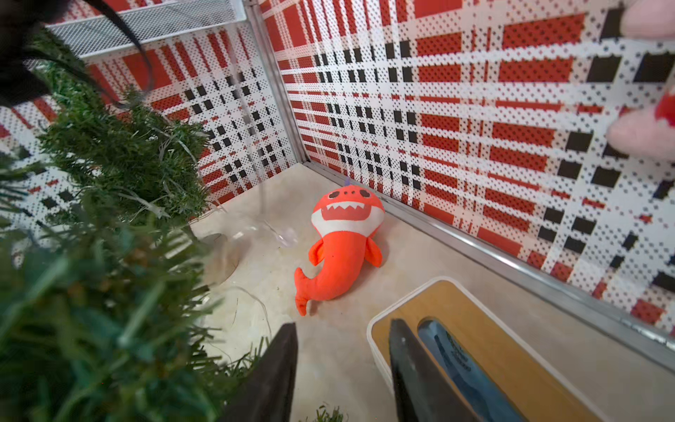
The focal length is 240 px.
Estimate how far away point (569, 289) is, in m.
0.32
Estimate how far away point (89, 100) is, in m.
0.29
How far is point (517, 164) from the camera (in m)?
0.32
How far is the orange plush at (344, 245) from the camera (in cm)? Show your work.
True size: about 18.1 cm
Edge pixels: (329, 299), (361, 188)
Size in pixels = sqrt((361 - 329)^2 + (299 - 188)^2) = 116 px
Distance = focal length * true size / size in pixels = 240 * 18.1 / 116 = 37.4 cm
